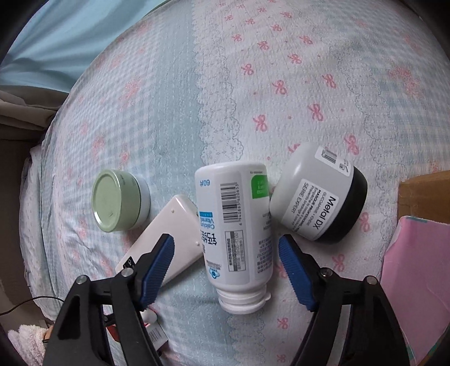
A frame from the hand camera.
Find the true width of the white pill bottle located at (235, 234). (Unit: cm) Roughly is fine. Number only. 4
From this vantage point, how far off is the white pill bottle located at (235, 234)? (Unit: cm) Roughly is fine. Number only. 10
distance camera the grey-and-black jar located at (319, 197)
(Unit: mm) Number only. 75
